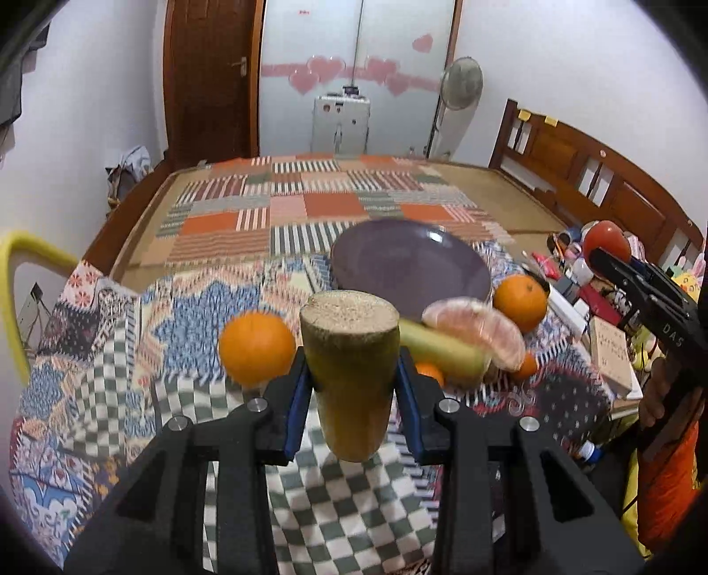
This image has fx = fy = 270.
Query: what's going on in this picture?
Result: a gripper is holding a cut piece of something greenish over a bed with a patchwork cover, with a dark plate and some fruit behind it, while a second gripper on the right holds a round red item.
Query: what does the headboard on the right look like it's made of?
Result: brown wood
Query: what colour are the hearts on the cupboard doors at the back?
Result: pink
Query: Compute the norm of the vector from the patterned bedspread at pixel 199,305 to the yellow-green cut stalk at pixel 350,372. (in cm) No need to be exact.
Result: 25
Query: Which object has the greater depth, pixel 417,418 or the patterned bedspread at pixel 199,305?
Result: patterned bedspread at pixel 199,305
